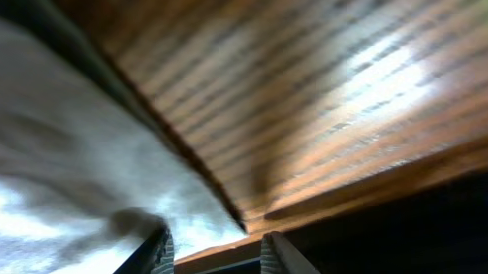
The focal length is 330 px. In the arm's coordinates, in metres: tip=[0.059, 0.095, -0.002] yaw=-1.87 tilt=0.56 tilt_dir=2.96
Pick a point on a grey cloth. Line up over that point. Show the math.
Grey cloth: pixel (40, 179)
Going straight down, the gripper lands at: (214, 229)
Error right in the image ≈ -0.036 m
Error up in the image ≈ 0.037 m
Image right, in the arm's axes = (cos(yaw), sin(yaw)) = (cos(-1.87), sin(-1.87)) = (-0.295, -0.956)
Image up, in the arm's axes = (-sin(yaw), cos(yaw)) = (0.956, -0.295)
Move = error right × image right + error up × image up = -0.036 × (-0.295, -0.956) + 0.037 × (0.956, -0.295) = (0.046, 0.024) m
New position = tip + move = (0.059, 0.095) + (0.046, 0.024) = (0.105, 0.119) m
Distance to move = √(0.046² + 0.024²) = 0.052 m
Lined up to begin with (within 0.02 m)? 0.052 ≥ 0.02, so no
